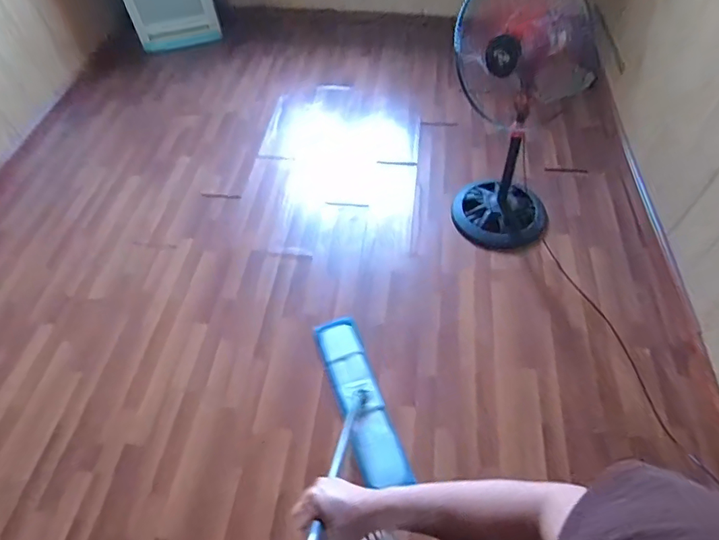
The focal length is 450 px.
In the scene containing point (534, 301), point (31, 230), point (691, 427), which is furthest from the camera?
point (31, 230)

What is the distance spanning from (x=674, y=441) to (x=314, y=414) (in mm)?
1083

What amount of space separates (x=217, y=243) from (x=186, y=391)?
2.074ft

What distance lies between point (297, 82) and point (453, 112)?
932 millimetres

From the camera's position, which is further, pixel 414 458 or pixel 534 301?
pixel 534 301

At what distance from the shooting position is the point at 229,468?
136.8cm

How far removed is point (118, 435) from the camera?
143.0 centimetres

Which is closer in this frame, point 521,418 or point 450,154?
point 521,418

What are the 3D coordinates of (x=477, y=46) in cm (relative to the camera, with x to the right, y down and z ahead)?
(37.1, -70.0, 145.9)

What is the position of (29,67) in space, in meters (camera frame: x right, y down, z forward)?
(-1.589, -0.970, 2.220)

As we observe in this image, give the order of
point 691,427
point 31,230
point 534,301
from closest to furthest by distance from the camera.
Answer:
point 691,427 → point 534,301 → point 31,230

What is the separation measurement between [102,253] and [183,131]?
0.760m

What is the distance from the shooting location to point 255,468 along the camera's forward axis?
1369mm

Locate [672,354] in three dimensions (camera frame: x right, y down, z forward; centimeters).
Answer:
(103.6, 28.0, 147.7)

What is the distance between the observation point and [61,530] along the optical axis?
129.0 centimetres

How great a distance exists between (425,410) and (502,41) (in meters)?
1.093

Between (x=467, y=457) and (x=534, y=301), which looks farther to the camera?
(x=534, y=301)

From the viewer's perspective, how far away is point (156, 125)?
2.374 metres

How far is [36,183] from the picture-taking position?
2075 millimetres

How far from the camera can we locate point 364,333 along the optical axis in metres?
1.622

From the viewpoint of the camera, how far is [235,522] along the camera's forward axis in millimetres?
1279

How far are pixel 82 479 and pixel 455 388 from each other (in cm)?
120.8

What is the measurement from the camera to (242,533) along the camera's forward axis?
126.1 centimetres
